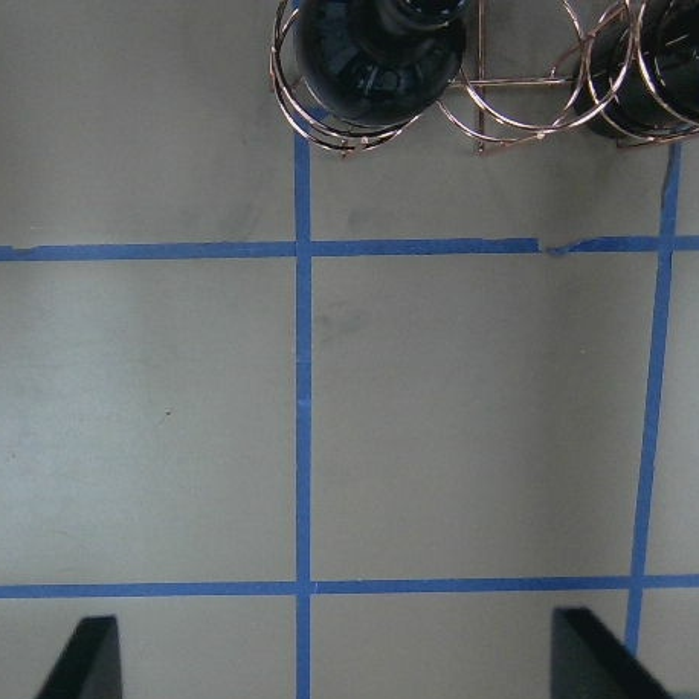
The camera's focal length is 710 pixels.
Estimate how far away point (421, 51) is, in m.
0.268
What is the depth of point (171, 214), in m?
0.457
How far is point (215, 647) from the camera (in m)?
0.513
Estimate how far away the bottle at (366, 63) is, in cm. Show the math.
Actual size ≈ 6.7 cm
Opposite edges: (298, 63), (460, 63)
Apparent size = 460 - 298 = 162 px
Distance from the camera = focal length · actual size / apparent size = 710 · 6.7 / 162 = 29.4 cm
